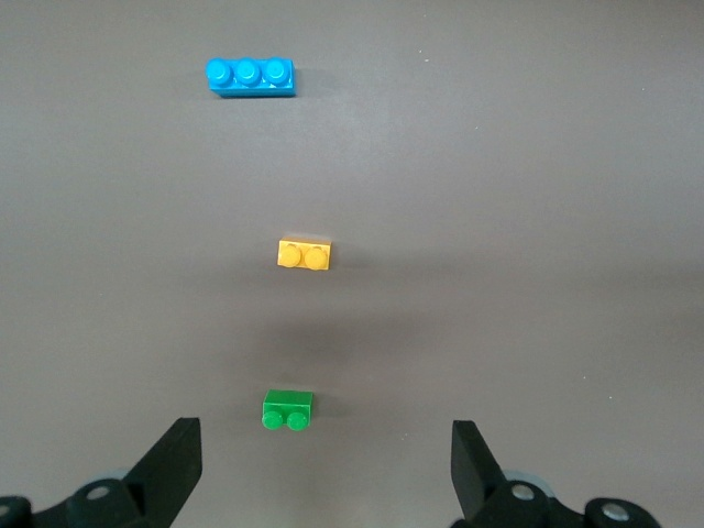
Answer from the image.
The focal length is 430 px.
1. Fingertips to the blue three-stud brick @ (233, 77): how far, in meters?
0.434 m
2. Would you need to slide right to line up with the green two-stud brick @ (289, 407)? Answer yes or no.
no
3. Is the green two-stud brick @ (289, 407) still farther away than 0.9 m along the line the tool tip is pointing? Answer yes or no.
no
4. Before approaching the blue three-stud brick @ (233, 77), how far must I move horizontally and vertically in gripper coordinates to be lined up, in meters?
left: 0.126 m; up: 0.248 m
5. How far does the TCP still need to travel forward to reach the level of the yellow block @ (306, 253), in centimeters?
36.0 cm
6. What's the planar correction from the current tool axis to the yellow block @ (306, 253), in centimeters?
left: 5.0 cm; up: 4.9 cm
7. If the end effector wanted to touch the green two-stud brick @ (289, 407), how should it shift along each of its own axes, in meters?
left: 0.077 m; down: 0.156 m; forward: 0.386 m
